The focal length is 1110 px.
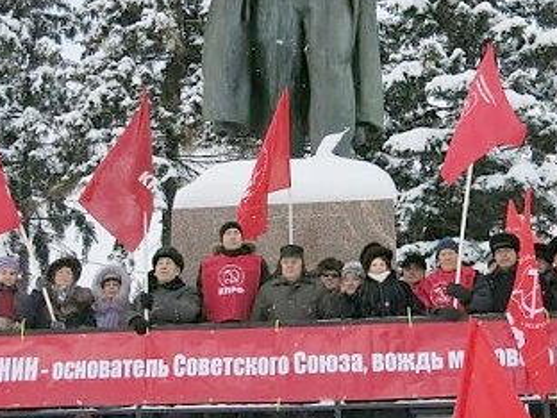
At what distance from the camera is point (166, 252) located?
748 centimetres

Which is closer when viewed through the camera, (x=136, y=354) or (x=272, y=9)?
(x=136, y=354)

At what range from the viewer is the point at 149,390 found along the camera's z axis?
670cm

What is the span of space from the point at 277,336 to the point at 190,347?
539 millimetres

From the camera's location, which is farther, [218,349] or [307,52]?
[307,52]

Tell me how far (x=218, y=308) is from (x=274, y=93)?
2.64 metres

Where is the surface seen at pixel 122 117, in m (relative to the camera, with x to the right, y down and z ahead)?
(-2.85, -1.68, 20.30)

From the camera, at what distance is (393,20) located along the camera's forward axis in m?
19.3

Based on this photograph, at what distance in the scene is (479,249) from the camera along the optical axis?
17.4m

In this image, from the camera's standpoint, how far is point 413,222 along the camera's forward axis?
17.8 metres

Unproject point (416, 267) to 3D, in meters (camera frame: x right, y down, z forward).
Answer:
(1.00, 0.42, 8.01)

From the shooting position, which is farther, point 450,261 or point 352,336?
point 450,261

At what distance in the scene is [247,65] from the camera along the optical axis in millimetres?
9570

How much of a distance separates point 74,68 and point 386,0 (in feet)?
21.2

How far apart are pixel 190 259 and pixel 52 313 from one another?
1.40 meters

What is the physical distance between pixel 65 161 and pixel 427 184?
24.4 feet

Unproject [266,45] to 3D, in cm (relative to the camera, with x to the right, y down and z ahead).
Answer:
(-10, -140, 949)

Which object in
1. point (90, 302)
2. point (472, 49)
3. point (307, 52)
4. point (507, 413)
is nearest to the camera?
point (507, 413)

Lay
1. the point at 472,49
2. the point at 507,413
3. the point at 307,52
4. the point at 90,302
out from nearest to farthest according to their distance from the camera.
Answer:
the point at 507,413 < the point at 90,302 < the point at 307,52 < the point at 472,49

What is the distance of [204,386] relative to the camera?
664cm

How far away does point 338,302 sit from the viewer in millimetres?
7127

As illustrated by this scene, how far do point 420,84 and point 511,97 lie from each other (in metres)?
1.72

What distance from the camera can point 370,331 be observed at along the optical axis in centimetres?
657
